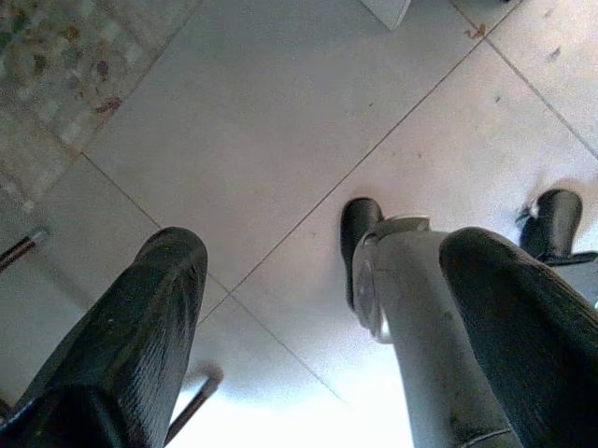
Which lies at the greater depth: the spot at pixel (196, 427) or the spot at pixel (513, 76)?

The spot at pixel (196, 427).

What's the range from the camera to the floor at pixel (262, 122)?

About 59.5 cm.

Guess how far the spot at pixel (192, 161) is from the lens.

About 62.0 cm.

how far away is the spot at pixel (223, 386) from the camera in this shot

About 68.7 cm.

Compute the norm of the vector from the spot at pixel (196, 427) to the floor at pixel (262, 122).

About 57.5 cm.

Quick one: depth of the spot at pixel (579, 140)?

About 56.3 cm.

What's the camera depth reading for the spot at pixel (448, 117)?

About 57.4 cm.

Depth to the spot at pixel (528, 221), please.

About 59.7 cm.

